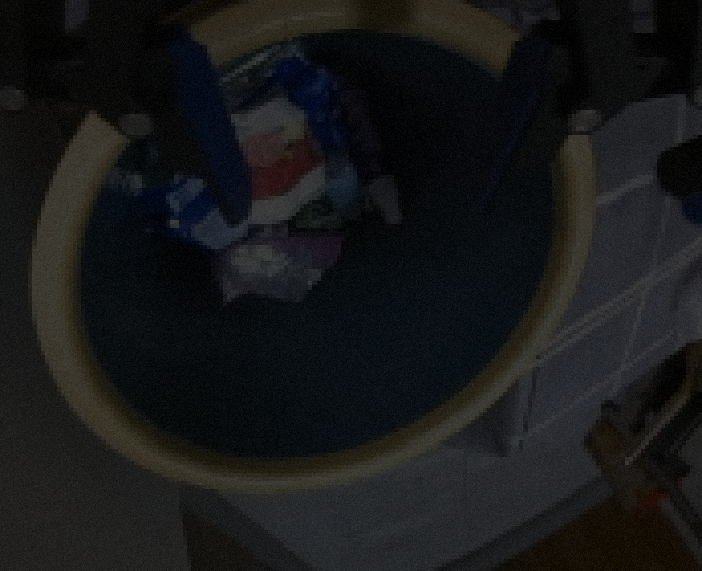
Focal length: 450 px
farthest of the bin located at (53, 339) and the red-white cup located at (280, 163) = the red-white cup
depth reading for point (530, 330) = 10 in
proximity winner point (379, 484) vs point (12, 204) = point (12, 204)
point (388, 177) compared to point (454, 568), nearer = point (388, 177)
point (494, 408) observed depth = 15 in
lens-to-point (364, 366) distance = 12 in
